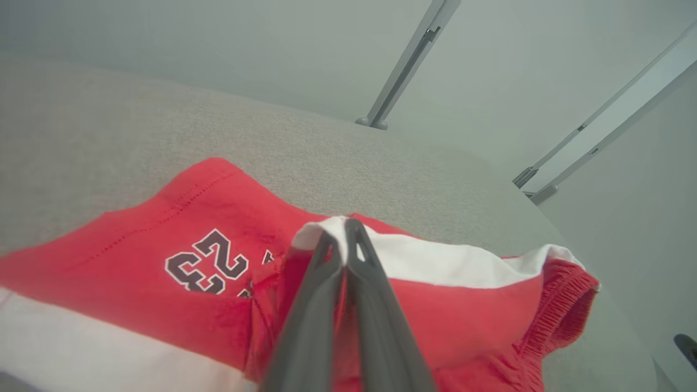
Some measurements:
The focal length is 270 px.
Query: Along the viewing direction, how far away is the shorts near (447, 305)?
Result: about 14.4 centimeters
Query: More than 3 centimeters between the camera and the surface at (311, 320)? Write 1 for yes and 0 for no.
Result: 1
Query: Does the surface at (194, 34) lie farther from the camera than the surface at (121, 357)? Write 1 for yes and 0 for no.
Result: 1
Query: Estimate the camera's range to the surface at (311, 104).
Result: about 64.1 centimeters
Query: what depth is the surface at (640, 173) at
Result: about 94.4 centimeters
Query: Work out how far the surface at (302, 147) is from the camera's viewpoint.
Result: about 27.4 centimeters
